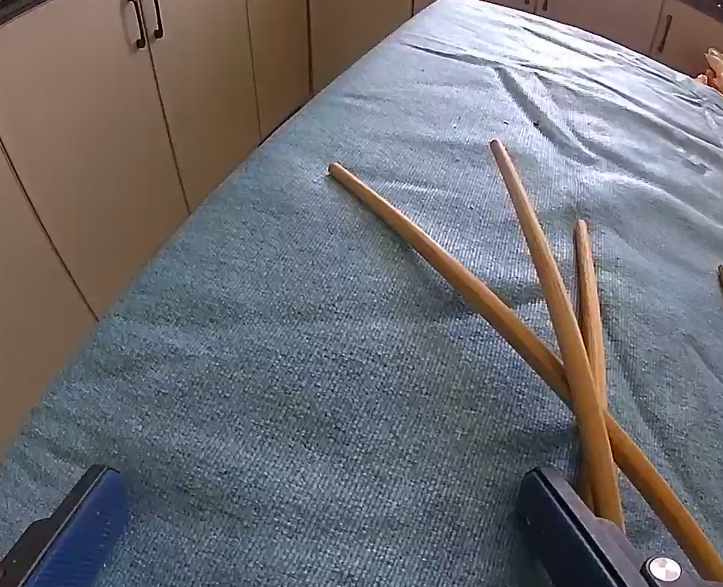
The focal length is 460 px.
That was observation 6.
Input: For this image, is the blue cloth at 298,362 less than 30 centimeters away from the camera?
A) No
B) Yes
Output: B
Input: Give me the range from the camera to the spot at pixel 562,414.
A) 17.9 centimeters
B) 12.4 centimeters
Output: B
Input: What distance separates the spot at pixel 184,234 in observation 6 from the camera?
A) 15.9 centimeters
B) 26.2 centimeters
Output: A
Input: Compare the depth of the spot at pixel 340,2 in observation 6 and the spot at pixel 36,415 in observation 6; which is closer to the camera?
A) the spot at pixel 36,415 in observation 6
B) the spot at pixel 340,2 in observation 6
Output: A
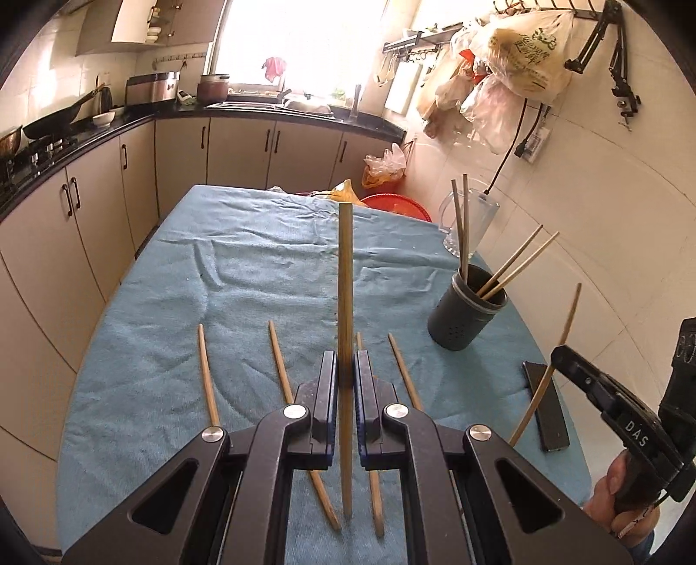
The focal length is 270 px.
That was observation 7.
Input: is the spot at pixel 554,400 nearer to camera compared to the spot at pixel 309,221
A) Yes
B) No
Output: A
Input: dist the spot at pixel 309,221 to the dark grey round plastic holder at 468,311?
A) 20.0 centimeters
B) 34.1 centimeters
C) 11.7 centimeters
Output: B
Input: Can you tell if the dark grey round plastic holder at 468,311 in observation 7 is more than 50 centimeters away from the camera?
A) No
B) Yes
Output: A
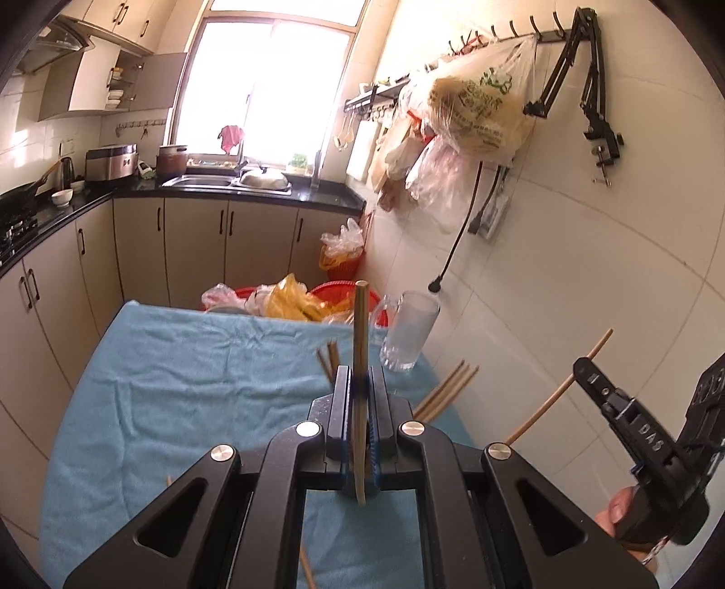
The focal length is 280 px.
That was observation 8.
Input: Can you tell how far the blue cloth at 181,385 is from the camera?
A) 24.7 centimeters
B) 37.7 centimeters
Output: B
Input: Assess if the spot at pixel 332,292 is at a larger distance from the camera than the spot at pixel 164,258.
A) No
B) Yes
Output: A
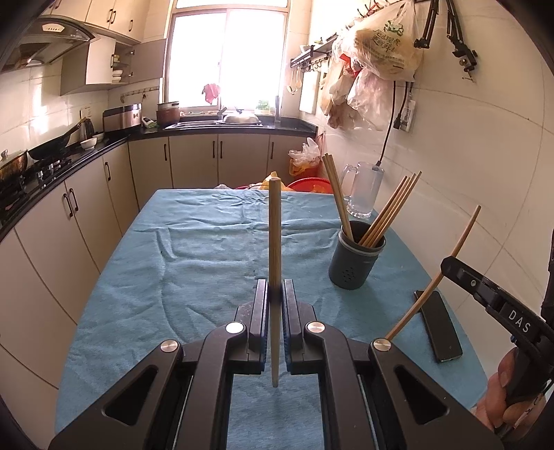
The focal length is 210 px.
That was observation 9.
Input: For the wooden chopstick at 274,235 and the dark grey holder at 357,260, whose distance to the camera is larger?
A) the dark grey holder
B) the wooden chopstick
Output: A
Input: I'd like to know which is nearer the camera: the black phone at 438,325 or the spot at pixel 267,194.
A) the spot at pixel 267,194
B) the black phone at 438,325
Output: B
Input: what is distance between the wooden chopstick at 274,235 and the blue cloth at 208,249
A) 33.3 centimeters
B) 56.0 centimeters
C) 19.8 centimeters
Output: A
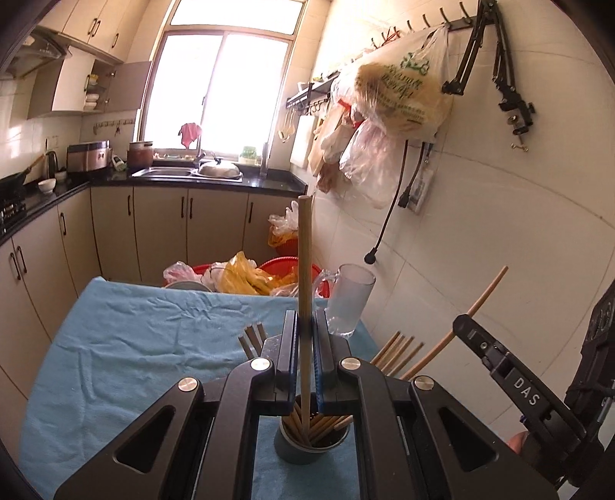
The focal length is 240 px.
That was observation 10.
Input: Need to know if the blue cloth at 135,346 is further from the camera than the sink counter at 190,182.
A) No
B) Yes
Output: A
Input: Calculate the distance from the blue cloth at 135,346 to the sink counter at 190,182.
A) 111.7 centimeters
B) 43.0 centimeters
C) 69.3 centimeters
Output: A
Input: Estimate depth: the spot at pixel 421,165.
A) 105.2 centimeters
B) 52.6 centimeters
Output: B
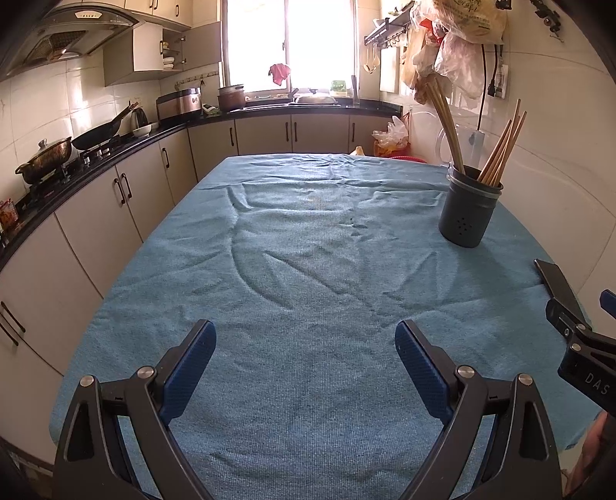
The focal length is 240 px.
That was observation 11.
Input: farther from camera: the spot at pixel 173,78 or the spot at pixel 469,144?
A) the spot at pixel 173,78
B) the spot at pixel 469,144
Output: A
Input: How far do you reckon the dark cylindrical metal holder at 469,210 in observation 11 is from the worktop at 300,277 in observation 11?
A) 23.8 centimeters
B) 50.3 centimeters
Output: A
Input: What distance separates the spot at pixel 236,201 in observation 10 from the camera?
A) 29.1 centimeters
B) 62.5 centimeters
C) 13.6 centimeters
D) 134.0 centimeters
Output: D
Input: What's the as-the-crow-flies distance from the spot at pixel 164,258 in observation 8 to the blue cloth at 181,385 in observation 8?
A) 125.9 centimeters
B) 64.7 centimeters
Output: A
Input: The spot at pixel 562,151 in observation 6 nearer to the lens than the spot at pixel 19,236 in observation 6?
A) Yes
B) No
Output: A
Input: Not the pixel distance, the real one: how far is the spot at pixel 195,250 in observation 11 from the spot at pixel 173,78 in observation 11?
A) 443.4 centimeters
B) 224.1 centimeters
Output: B
